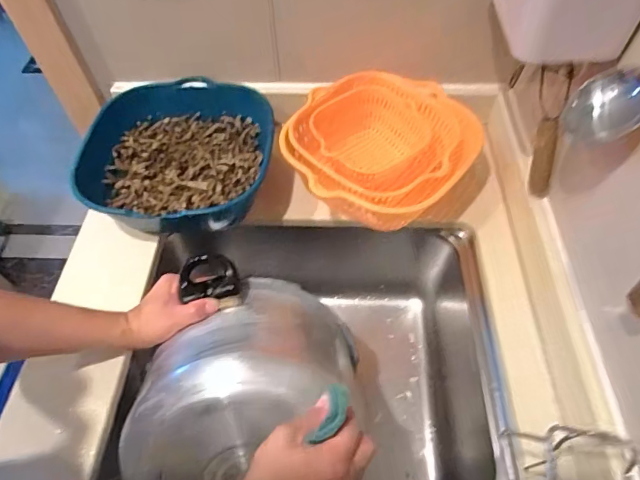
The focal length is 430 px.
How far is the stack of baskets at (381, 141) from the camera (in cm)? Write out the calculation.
Opposite edges: (313, 89), (443, 200)
Real span ≈ 22.8 cm
Span in the image = √((443 - 313)² + (200 - 89)²) = 171 px
Distance = focal length · real span / span in the image = 430 · 22.8 / 171 = 57.3 cm
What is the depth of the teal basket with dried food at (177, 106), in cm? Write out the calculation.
Opposite edges: (75, 156), (271, 156)
Real span ≈ 26.3 cm
Span in the image = 271 - 75 = 196 px
Distance = focal length · real span / span in the image = 430 · 26.3 / 196 = 57.7 cm
